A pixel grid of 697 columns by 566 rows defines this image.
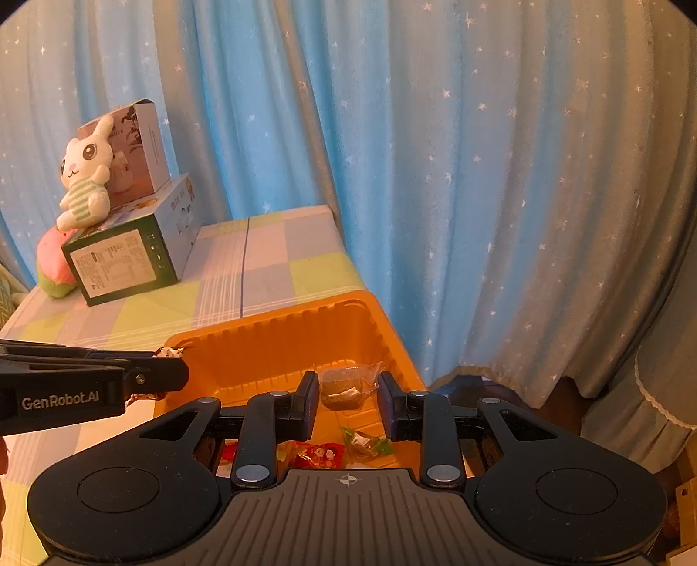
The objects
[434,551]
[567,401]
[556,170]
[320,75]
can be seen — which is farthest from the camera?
[567,401]

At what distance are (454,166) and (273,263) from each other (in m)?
0.431

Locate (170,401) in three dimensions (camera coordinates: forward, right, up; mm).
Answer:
(242, -151, -85)

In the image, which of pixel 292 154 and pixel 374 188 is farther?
pixel 374 188

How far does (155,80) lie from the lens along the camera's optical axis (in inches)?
21.97

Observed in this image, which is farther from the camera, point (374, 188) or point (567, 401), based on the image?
point (567, 401)

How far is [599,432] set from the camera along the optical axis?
2.662 ft

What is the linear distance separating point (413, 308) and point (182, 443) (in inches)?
34.61

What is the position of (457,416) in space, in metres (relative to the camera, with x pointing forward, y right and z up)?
(0.085, 0.031, -0.033)

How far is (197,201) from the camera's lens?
0.655 m

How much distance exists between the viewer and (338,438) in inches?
10.72

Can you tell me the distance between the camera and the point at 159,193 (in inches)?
20.20

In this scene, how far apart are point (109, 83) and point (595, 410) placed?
1.805 meters

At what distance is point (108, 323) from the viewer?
42.3cm

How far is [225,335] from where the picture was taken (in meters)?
0.304

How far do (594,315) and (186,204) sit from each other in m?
1.075

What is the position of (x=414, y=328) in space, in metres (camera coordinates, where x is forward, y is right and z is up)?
(0.952, 0.202, -0.080)

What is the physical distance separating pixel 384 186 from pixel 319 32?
39.6 centimetres

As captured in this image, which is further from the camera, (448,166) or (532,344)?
(532,344)

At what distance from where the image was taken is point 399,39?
1.627 ft

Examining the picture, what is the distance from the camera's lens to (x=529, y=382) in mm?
1022

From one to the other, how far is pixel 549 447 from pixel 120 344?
49.3 cm

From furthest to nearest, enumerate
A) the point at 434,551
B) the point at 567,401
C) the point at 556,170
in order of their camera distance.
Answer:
1. the point at 567,401
2. the point at 556,170
3. the point at 434,551
